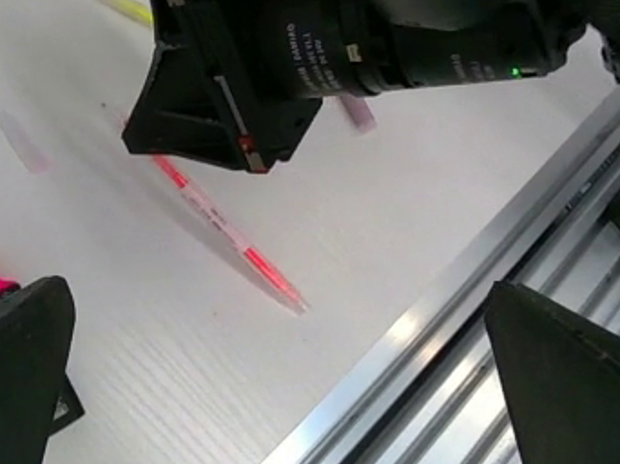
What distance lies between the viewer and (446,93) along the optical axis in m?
0.496

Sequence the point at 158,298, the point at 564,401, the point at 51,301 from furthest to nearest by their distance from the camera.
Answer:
the point at 158,298
the point at 51,301
the point at 564,401

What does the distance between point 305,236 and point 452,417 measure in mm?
138

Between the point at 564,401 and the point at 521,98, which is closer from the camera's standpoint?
the point at 564,401

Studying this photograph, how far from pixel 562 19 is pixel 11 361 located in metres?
0.189

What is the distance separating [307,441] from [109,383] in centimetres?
11.1

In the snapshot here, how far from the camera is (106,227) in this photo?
1.253 feet

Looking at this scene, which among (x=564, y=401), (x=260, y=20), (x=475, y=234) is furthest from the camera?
(x=475, y=234)

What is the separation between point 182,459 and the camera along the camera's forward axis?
362mm

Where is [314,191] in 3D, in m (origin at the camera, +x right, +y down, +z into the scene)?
(0.003, -0.025, 0.435)

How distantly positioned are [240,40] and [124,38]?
0.186 m

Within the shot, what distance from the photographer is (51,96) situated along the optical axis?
1.288ft

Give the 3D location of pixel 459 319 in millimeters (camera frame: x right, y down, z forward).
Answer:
(93, 55, 447)

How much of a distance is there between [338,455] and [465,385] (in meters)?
0.094

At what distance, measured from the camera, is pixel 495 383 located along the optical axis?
44.1cm

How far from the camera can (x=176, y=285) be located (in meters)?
0.387

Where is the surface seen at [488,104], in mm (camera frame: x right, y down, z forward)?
(128, -92, 507)

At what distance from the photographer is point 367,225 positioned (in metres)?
0.441

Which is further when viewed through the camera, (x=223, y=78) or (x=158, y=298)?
(x=158, y=298)

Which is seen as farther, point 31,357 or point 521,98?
point 521,98

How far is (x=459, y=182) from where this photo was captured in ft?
1.566

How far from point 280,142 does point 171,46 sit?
60 millimetres

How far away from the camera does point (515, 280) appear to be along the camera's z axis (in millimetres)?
472
